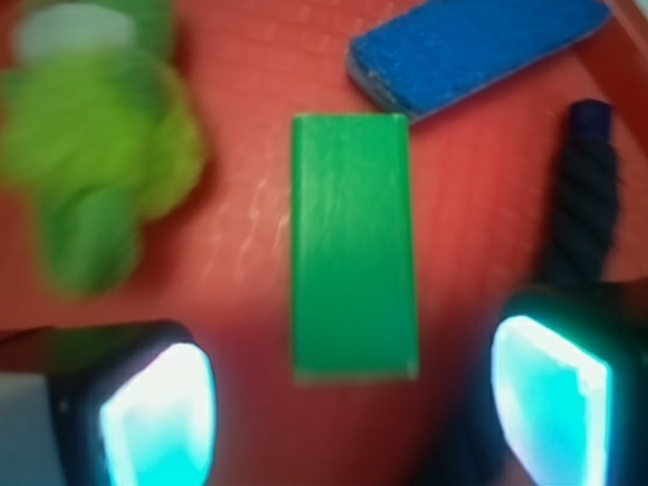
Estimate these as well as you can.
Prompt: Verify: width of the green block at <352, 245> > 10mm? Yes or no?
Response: yes

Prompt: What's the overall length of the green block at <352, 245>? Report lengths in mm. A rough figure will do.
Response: 62

